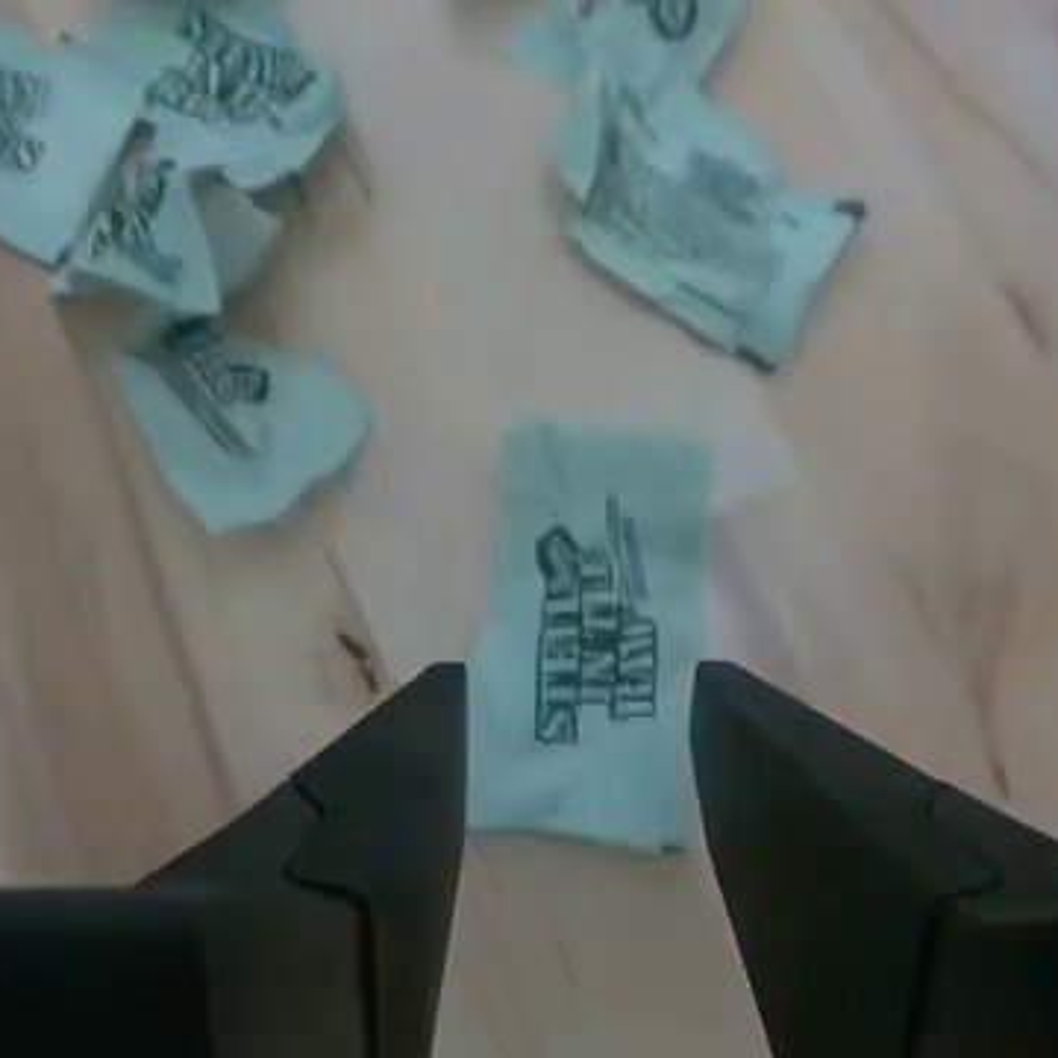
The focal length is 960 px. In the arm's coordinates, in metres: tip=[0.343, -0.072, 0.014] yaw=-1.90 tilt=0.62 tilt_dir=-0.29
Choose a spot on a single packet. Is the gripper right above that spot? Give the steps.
Single packet: pixel (595, 636)
Where the gripper would land: (568, 714)
Gap right in the image ≈ 0.004 m
Gap up in the image ≈ 0.011 m
Image right, in the arm's axes = (cos(yaw), sin(yaw)) = (cos(-1.90), sin(-1.90)) = (-0.323, -0.946)
Image up, in the arm's axes = (-sin(yaw), cos(yaw)) = (0.946, -0.323)
Move = gap right × image right + gap up × image up = 0.004 × (-0.323, -0.946) + 0.011 × (0.946, -0.323) = (0.009, -0.007) m
New position = tip + move = (0.343, -0.072) + (0.009, -0.007) = (0.352, -0.079) m
Length of the move = √(0.009² + (-0.007)²) = 0.011 m
Lined up (within 0.02 m)? 0.011 < 0.02, so yes
